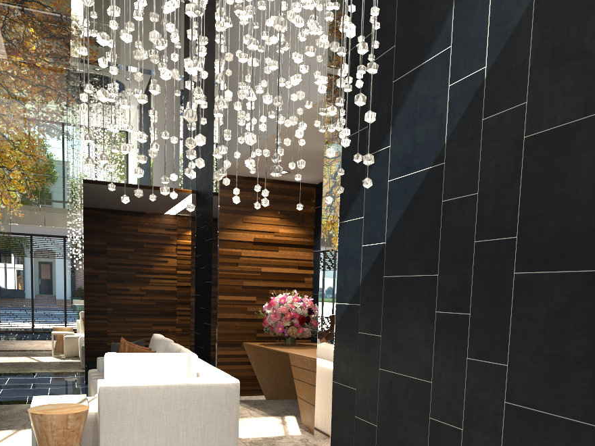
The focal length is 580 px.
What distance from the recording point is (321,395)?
4.19 meters

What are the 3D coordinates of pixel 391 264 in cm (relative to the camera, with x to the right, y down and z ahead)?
(55, 24, 345)

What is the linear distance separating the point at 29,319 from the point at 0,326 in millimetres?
363

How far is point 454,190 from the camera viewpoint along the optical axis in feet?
9.71

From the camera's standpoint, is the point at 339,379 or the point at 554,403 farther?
the point at 339,379

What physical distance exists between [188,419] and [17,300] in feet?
15.1

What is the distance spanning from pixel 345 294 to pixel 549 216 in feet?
5.95

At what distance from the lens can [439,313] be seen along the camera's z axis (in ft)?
9.68

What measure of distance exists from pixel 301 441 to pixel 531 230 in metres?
3.39

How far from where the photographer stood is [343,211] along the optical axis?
412 centimetres

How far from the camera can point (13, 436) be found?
4.93 meters

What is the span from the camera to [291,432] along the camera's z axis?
5.41 m

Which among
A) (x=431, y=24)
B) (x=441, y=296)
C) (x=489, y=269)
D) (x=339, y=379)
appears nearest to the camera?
(x=489, y=269)

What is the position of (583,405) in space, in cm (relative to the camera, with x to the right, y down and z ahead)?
(106, 66, 205)

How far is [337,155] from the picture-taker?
4.28 meters

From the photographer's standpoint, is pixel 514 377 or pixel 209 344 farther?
pixel 209 344

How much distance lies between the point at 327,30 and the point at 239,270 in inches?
141

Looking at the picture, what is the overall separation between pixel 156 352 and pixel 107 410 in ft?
6.01

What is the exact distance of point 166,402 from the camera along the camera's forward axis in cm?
412

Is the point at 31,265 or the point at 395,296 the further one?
the point at 31,265

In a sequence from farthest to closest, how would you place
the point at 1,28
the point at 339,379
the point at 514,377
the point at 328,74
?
the point at 1,28
the point at 328,74
the point at 339,379
the point at 514,377

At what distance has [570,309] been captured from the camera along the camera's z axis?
2177 millimetres

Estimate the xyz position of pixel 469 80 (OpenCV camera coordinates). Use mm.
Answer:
(809, -648, 2959)
